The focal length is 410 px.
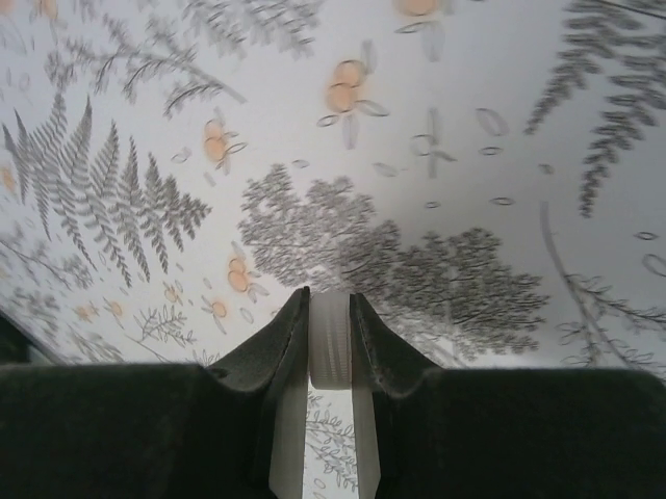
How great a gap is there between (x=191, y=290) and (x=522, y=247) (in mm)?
156

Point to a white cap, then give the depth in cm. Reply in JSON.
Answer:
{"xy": [331, 343], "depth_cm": 13.2}

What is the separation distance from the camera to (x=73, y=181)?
22.3 cm

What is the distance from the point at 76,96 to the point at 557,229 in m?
0.217

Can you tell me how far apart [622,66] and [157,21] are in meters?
0.158

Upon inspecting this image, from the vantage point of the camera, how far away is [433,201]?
0.133 m

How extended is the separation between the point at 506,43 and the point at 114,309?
0.813ft

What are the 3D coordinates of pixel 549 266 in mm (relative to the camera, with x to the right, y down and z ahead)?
(65, 6, 123)

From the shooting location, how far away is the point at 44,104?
8.30 inches

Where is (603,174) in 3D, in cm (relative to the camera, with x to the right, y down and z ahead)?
(7.2, -2.0, 10.8)

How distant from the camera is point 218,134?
164mm

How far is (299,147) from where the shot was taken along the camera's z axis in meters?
0.149

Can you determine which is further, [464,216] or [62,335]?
[62,335]

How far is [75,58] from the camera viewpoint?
0.188 meters

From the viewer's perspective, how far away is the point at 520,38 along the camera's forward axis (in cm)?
10.6

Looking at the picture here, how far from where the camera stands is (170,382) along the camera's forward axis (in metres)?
0.034

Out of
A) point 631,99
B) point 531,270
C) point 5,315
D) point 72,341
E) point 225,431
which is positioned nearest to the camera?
point 225,431

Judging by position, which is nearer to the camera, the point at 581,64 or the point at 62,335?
the point at 581,64
